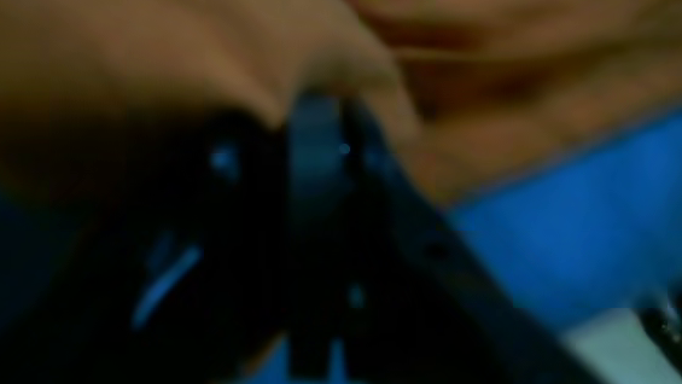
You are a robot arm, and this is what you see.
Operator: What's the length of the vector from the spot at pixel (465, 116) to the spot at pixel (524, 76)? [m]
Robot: Around 0.032 m.
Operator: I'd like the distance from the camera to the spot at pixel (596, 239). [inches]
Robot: Around 10.7 in.
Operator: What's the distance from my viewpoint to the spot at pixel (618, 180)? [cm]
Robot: Around 27.7 cm.
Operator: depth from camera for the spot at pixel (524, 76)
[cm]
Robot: Around 26.1 cm.
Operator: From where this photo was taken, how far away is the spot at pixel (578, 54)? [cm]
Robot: Around 26.8 cm.
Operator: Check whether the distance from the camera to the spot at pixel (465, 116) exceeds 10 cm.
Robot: Yes.
